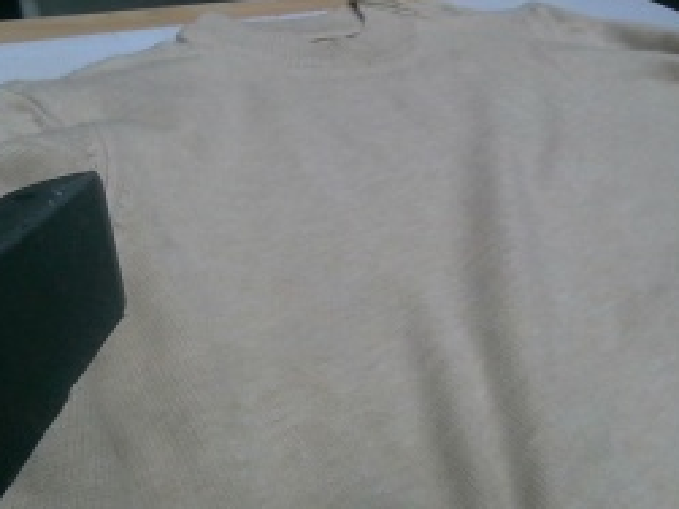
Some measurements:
depth of the sweater at pixel (404, 272)
Answer "None" if you can't see it. about 21.4 cm
Given 8.2 cm, is the point at (409, 372) nearer the camera than that? Return a boolean. false
What distance is there between the point at (509, 385) and the point at (139, 439)? about 9.9 cm
